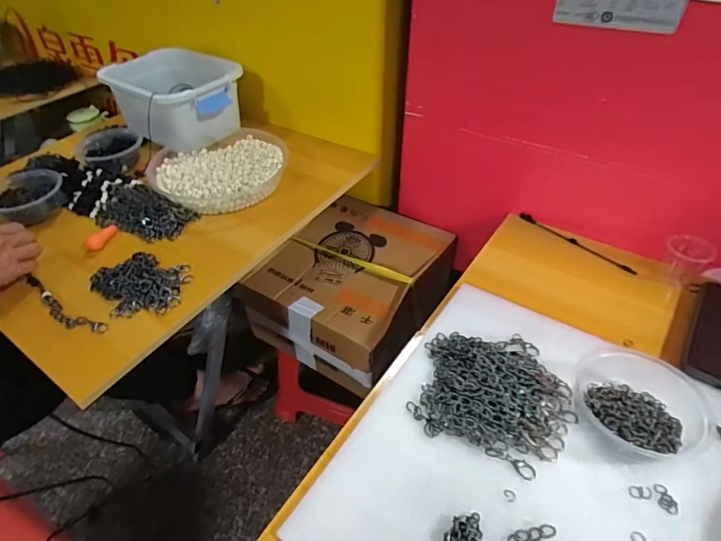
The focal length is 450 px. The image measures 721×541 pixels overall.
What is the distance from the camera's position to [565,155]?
68.0 cm

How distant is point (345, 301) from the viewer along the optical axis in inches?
29.85

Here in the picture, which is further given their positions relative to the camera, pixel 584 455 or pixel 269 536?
pixel 584 455

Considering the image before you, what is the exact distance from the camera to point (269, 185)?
737 millimetres

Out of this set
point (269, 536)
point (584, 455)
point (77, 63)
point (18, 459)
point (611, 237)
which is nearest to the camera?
point (269, 536)

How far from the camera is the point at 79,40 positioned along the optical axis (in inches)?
53.64

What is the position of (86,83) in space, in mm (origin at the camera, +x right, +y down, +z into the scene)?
(-917, -627, 1420)

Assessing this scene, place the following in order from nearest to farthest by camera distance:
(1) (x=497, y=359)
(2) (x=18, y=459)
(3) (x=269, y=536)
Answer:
1. (3) (x=269, y=536)
2. (1) (x=497, y=359)
3. (2) (x=18, y=459)

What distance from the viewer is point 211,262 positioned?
63.4cm

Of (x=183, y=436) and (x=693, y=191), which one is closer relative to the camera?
(x=693, y=191)

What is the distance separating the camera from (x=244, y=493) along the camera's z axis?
96.1cm

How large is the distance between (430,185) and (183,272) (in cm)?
46.6

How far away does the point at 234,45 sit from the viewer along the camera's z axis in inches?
35.44

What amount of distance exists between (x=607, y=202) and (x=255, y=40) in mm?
688

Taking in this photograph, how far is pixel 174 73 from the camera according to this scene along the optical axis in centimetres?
101.7

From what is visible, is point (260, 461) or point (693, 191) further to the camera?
point (260, 461)

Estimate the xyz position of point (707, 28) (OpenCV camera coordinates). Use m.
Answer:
(0.368, -0.258, 0.509)

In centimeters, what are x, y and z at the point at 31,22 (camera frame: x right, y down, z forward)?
(-122.3, -92.3, 156.1)

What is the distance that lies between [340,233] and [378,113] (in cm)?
23.5

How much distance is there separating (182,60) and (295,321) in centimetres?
66.4

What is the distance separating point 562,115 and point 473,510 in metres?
0.526

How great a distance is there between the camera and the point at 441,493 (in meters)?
0.425

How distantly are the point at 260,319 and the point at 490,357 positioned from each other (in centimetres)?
47.0
